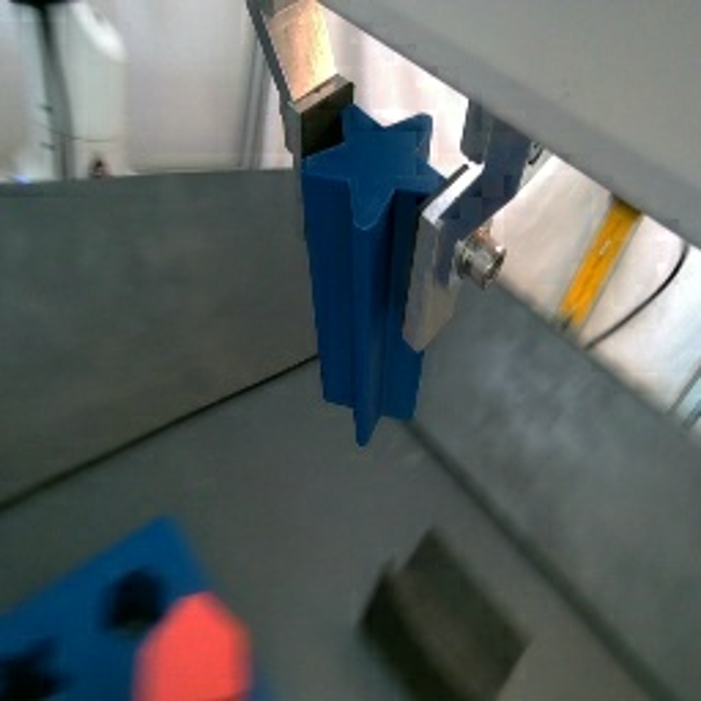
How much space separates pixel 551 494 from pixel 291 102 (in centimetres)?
51.4

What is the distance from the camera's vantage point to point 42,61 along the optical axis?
0.469m

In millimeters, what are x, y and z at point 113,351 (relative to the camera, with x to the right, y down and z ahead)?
(-233, -1, 435)

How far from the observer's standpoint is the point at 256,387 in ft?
1.841

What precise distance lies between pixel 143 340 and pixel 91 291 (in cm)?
6.1

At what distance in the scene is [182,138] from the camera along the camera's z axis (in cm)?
97.7

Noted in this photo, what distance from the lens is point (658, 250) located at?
0.573m

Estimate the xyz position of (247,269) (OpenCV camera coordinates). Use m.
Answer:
(-0.122, -0.081, 0.553)

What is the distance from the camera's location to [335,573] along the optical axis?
426mm

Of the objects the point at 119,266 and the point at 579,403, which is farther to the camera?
the point at 579,403

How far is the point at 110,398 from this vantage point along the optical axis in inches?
16.96

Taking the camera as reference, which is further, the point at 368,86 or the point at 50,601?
the point at 368,86

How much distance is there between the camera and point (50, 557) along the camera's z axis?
35.7cm

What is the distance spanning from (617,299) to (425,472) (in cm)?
34.1

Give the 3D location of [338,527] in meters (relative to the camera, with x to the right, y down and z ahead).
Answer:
(-0.004, 0.140, 0.461)

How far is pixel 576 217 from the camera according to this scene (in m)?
0.610

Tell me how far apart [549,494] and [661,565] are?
0.123m

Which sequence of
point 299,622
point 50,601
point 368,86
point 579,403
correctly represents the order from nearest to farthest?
point 50,601
point 299,622
point 579,403
point 368,86

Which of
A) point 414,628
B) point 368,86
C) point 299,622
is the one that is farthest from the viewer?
point 368,86

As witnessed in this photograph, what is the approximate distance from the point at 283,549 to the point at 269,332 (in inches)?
8.83

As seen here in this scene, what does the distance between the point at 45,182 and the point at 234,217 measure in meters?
0.202

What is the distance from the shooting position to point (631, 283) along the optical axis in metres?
0.597

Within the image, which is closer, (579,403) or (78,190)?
(78,190)
